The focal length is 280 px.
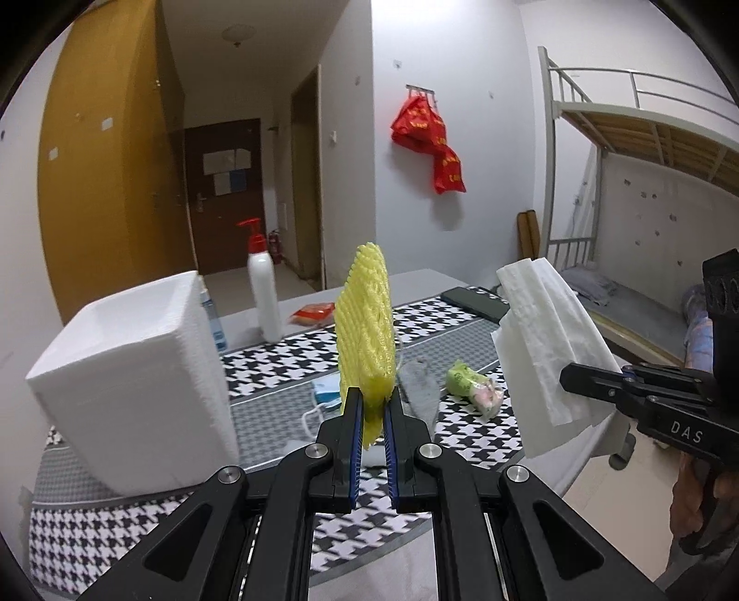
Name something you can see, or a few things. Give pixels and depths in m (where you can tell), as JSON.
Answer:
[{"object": "white foam box", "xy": [134, 384], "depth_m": 0.149}, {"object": "bunk bed", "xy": [647, 153]}, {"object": "grey cloth", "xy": [420, 389], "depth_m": 0.321}, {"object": "yellow foam net", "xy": [367, 324]}, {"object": "small water bottle", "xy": [214, 319]}, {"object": "red packet", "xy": [314, 315], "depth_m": 0.494}]

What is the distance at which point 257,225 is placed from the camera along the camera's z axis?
0.389 m

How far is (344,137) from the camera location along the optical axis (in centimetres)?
150.9

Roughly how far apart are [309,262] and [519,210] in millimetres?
2141

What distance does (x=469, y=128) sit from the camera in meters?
1.468

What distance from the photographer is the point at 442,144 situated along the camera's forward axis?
1.319m

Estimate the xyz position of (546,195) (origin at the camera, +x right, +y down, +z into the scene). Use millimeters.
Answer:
(887, -640, 1139)

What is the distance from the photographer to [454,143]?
57.71 inches

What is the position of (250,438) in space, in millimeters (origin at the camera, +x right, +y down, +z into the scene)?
(-134, 128, 274)

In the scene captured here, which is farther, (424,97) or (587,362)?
(424,97)

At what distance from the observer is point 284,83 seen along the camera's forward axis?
2.282 meters

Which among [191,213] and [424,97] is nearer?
[424,97]

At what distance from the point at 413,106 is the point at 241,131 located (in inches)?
112.61

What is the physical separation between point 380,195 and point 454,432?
53.87 inches

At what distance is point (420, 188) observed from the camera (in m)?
1.494

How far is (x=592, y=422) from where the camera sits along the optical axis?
5.44 inches

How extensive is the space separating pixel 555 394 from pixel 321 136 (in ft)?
7.303
